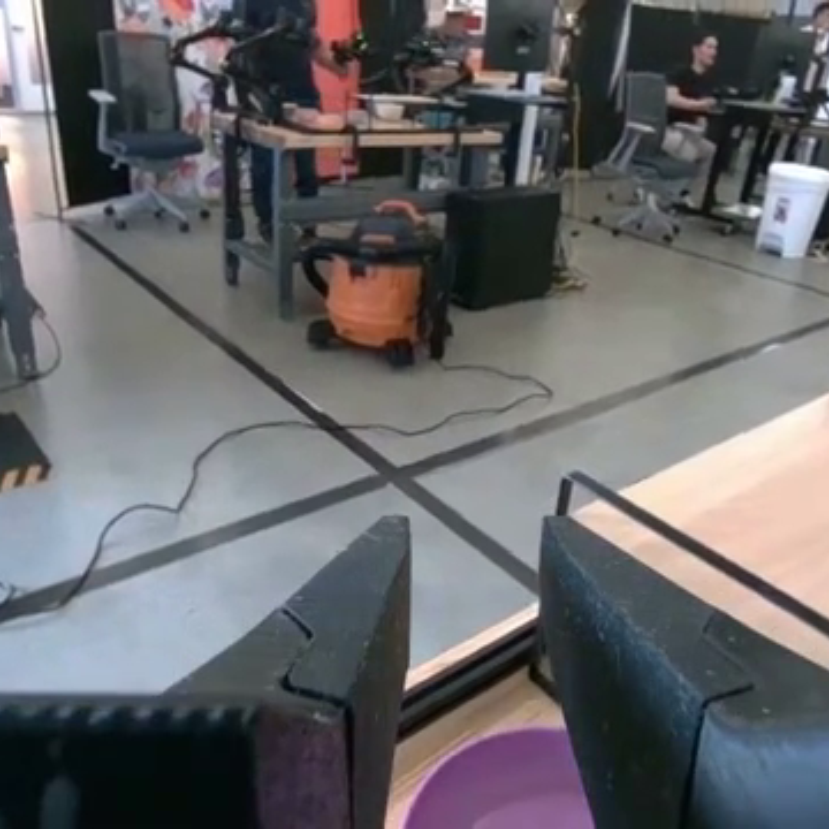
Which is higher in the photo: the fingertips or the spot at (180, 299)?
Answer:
The spot at (180, 299)
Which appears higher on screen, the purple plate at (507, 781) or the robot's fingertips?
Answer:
The robot's fingertips
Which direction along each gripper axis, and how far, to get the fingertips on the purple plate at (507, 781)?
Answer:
Right by 0.045 metres, down by 0.309 metres, forward by 0.257 metres
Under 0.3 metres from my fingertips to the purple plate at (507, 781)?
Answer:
Nope
